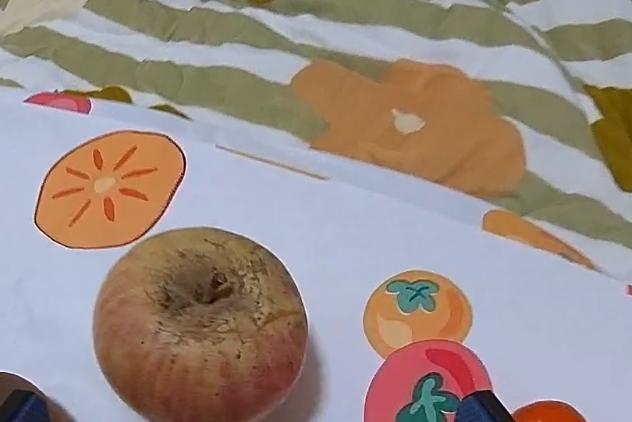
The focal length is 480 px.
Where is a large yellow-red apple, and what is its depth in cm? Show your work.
Pixel: (198, 317)
Edges: (93, 332), (307, 332)
Span in the image = 307 − 93 = 214 px
Actual span ≈ 6.6 cm
Depth = focal length × actual span / span in the image = 480 × 6.6 / 214 = 14.8 cm
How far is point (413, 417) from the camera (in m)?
0.172
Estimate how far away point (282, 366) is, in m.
0.138
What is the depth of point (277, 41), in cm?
60.5
